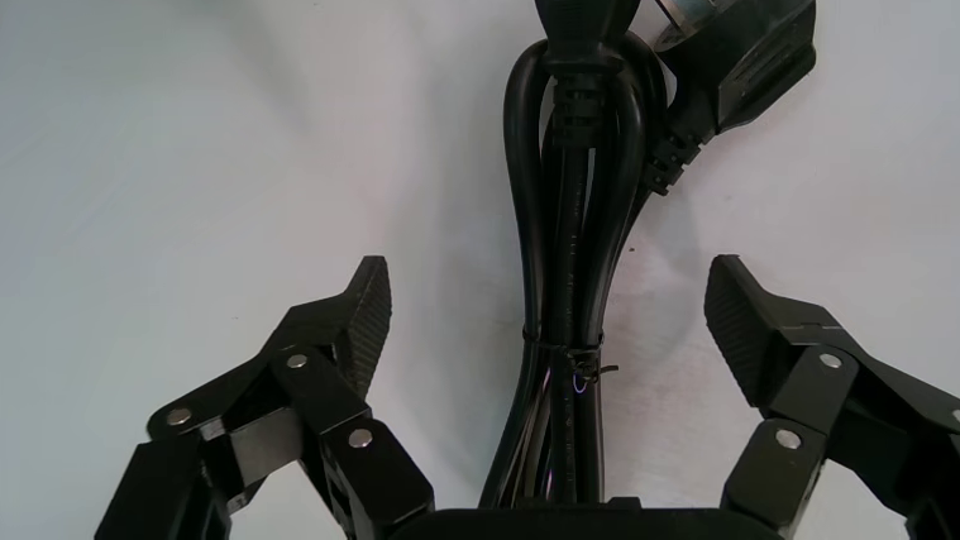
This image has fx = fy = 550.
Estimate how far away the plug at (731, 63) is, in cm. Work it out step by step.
True size ≈ 3.5 cm
Edges: (665, 64), (814, 62)
Apparent size = √((814 − 665)² + (64 − 62)²) = 149 px
Distance = focal length × true size ÷ apparent size = 550 × 3.5 ÷ 149 = 12.9 cm
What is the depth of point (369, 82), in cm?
18.1
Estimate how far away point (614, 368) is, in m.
0.18
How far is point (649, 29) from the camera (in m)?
0.15
